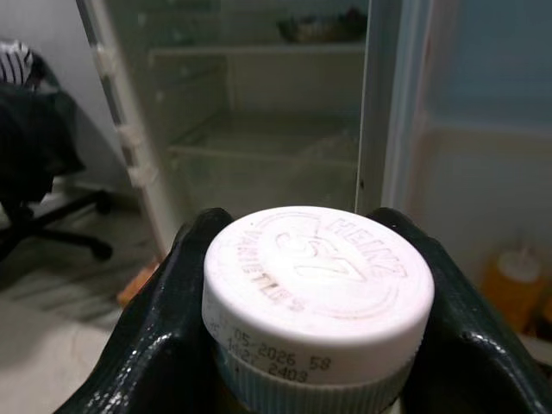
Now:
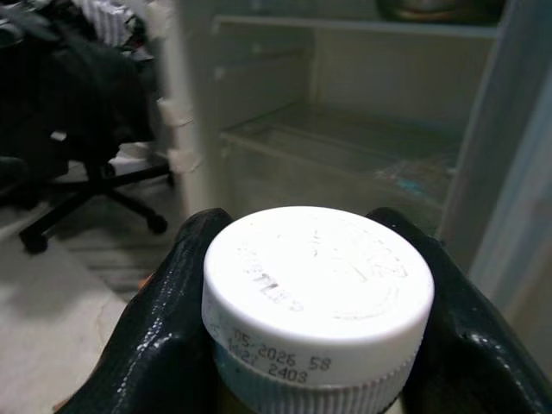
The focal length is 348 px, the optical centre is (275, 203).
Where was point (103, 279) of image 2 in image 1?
[63, 314]
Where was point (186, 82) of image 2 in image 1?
[136, 108]
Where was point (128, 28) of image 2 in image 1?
[28, 65]
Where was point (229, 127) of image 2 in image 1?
[175, 140]
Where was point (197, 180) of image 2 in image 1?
[157, 190]
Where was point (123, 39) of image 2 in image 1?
[24, 76]
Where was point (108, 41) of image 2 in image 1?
[11, 80]
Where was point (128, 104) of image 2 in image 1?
[55, 139]
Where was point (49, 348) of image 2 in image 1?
[28, 392]
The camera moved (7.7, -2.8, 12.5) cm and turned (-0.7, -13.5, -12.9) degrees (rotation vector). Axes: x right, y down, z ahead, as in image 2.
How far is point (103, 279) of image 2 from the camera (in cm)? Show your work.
Same point in image 1: (63, 314)
Lens distortion: small
Without the rotation = (63, 314) rotated by (0.7, 13.5, 12.9) degrees = (147, 262)
Disparity in x = 147 - 103 = 44 px
Pixels from centre = 147 - 275 = -128 px
Depth = (focal length × move right - pixels from centre × move ahead) / disparity = (348 × 7.7 - (-128) × 12.5) / 44 = (2679.6 - (-1600)) / 44 = 4279.6 / 44 = 97.3 cm
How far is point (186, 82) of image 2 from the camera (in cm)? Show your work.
Same point in image 1: (136, 108)
Lens distortion: small
Without the rotation = (136, 108) rotated by (0.7, 13.5, 12.9) degrees = (247, 90)
Disparity in x = 247 - 186 = 61 px
Pixels from centre = 247 - 275 = -28 px
Depth = (focal length × move right - pixels from centre × move ahead) / disparity = (348 × 7.7 - (-28) × 12.5) / 61 = (2679.6 - (-350)) / 61 = 3029.6 / 61 = 49.7 cm
